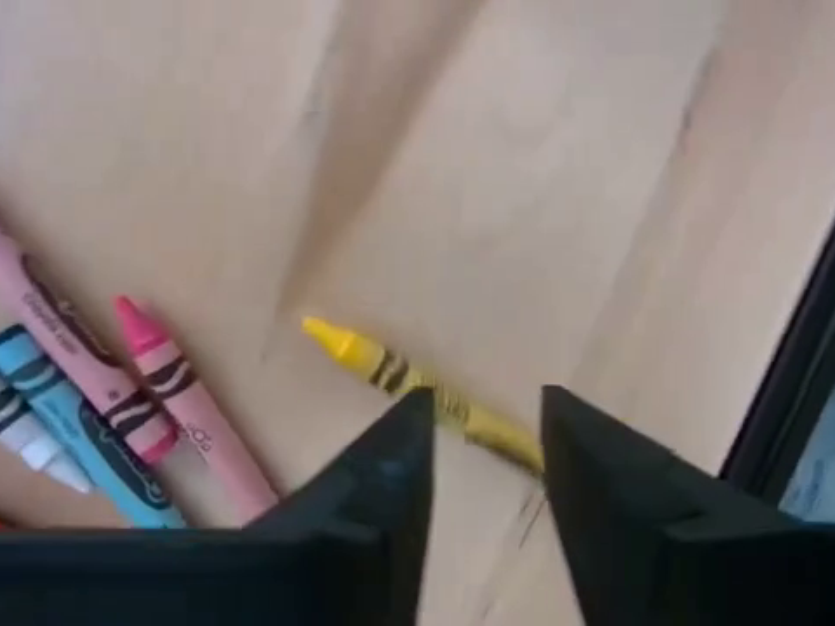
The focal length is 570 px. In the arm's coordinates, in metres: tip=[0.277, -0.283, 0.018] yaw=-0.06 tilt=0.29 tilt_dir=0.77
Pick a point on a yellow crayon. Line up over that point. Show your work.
Yellow crayon: at (493, 432)
Where the gripper would land: (456, 378)
Offset right in the picture ≈ 0.009 m
Offset up in the picture ≈ -0.014 m
Picture right, in the arm's axes = (cos(yaw), sin(yaw)) = (cos(-0.06), sin(-0.06)) = (0.998, -0.060)
Picture up, in the arm's axes = (-sin(yaw), cos(yaw)) = (0.060, 0.998)
Move = offset right × picture right + offset up × picture up = 0.009 × (0.998, -0.060) + (-0.014) × (0.060, 0.998) = (0.008, -0.015) m
Goal = tip + move = (0.277, -0.283) + (0.008, -0.015) = (0.285, -0.298) m
Length of the move = √(0.008² + (-0.015)²) = 0.017 m
Already lined up (within 0.02 m)? 0.017 < 0.02, so yes
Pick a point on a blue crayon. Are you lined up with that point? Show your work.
Blue crayon: at (32, 372)
Where the gripper would land: (456, 378)
Offset right in the picture ≈ -0.091 m
Offset up in the picture ≈ 0.008 m
Picture right, in the arm's axes = (cos(yaw), sin(yaw)) = (cos(-0.06), sin(-0.06)) = (0.998, -0.060)
Picture up, in the arm's axes = (-sin(yaw), cos(yaw)) = (0.060, 0.998)
Move = offset right × picture right + offset up × picture up = -0.091 × (0.998, -0.060) + 0.008 × (0.060, 0.998) = (-0.090, 0.013) m
Goal = tip + move = (0.277, -0.283) + (-0.090, 0.013) = (0.187, -0.270) m
Length of the move = √((-0.090)² + 0.013²) = 0.091 m
Lined up (within 0.02 m)? 0.091 ≥ 0.02, so no
